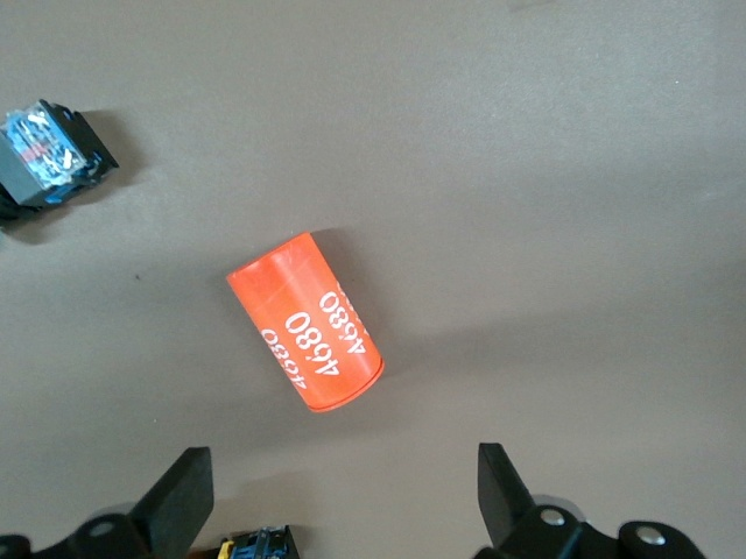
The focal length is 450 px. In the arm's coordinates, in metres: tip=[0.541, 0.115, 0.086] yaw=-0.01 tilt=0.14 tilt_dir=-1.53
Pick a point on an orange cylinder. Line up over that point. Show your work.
Orange cylinder: pixel (309, 338)
Spot straight below the gripper: (354, 387)
Gap right in the image ≈ -0.020 m
Gap up in the image ≈ 0.026 m
Image right, in the arm's axes = (cos(yaw), sin(yaw)) = (cos(-0.01), sin(-0.01)) = (1.000, -0.010)
Image up, in the arm's axes = (-sin(yaw), cos(yaw)) = (0.010, 1.000)
Move = gap right * image right + gap up * image up = -0.020 * (1.000, -0.010) + 0.026 * (0.010, 1.000) = (-0.020, 0.026) m
Target = tip + move = (0.541, 0.115) + (-0.020, 0.026) = (0.521, 0.141) m
Distance to move = sqrt((-0.020)^2 + 0.026^2) = 0.033 m
Lined up before the move (within 0.02 m)? 0.033 >= 0.02, so no
